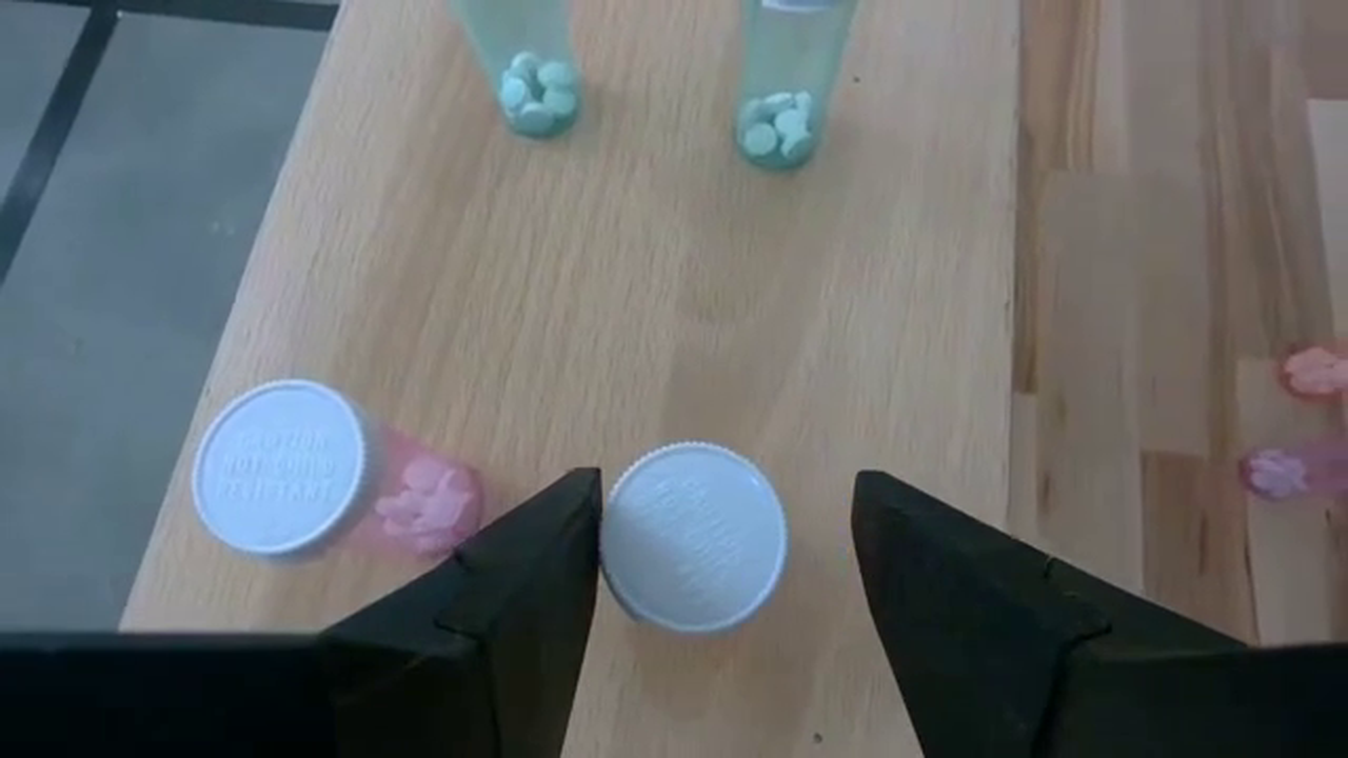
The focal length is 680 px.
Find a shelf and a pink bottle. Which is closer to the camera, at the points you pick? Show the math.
Shelf: pixel (635, 316), depth ≈ 16.7 cm
Pink bottle: pixel (694, 535), depth ≈ 9.7 cm
Comparison: 9.7 < 16.7
Closer to the camera: pink bottle
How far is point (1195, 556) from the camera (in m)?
0.28
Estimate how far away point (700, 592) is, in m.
0.09
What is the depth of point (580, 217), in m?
0.17
